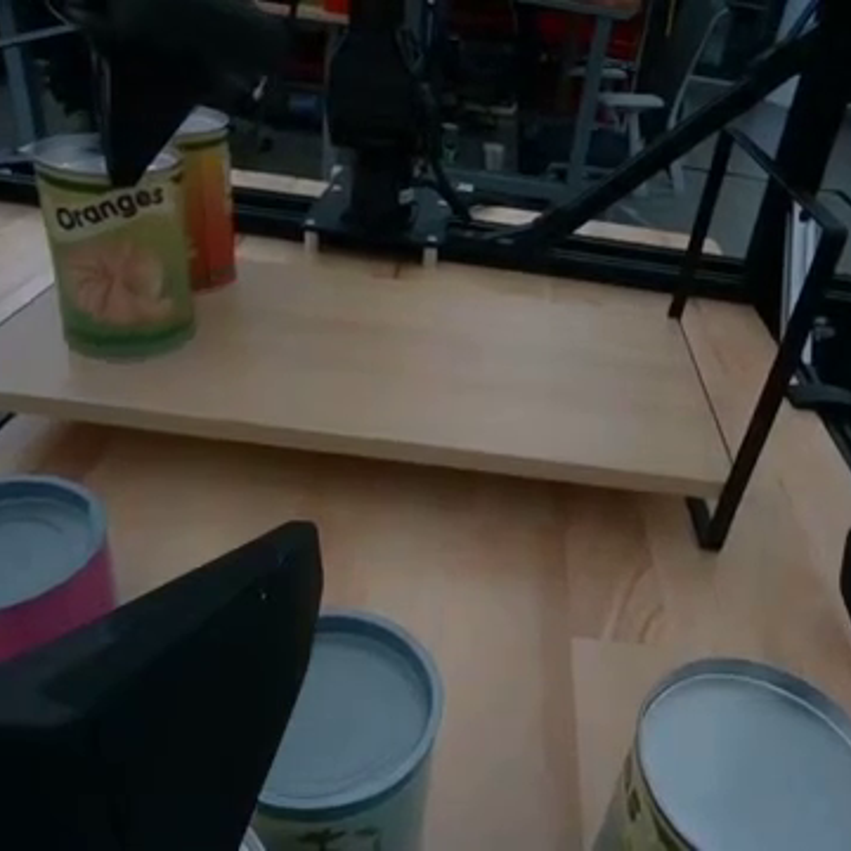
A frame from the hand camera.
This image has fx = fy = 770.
Does moving the shelf board @ (440, 369) to where the blue-lidded can @ (346, 783) is mean moving it farther from the camera or closer to the camera?
closer

Across the image, toward the shelf board @ (440, 369), which way does the orange can @ (199, 140) need to go? Left or right?
right

In camera depth, does carrying the orange can @ (199, 140) to the blue-lidded can @ (346, 783) take it farther from the lens or closer to the lens?
closer

If the orange can @ (199, 140) were slid to the blue-lidded can @ (346, 783), which way would it move in the image, down or up?
down

From the wrist camera's view, toward which side should the blue-lidded can @ (346, 783) be moved to get in line with the gripper?
right

